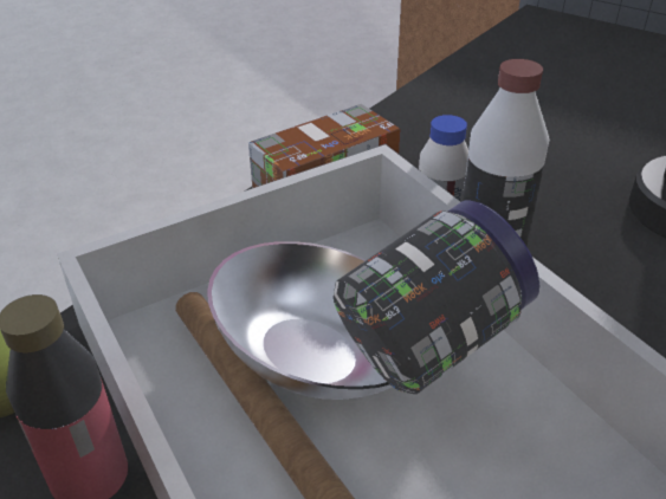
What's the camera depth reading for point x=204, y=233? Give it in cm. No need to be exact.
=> 58
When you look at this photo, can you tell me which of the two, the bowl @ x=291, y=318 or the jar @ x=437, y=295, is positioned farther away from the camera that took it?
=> bowl
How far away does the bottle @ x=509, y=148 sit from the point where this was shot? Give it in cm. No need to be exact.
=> 53
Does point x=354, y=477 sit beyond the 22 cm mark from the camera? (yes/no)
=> Yes
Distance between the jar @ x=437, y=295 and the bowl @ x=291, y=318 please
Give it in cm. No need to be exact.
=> 18
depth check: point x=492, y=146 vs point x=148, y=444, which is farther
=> point x=492, y=146
